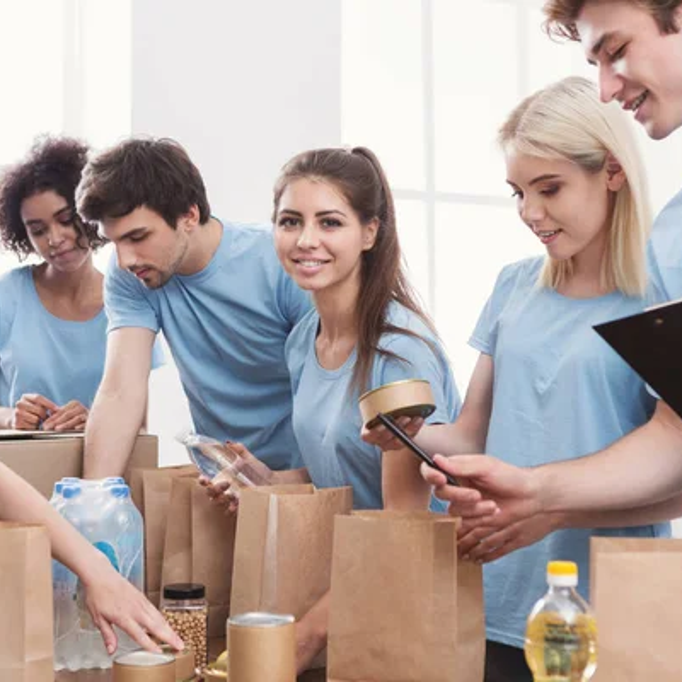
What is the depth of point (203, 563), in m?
1.651
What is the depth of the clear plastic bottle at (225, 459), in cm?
179.7
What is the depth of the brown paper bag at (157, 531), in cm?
178.0
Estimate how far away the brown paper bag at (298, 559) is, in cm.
137.8
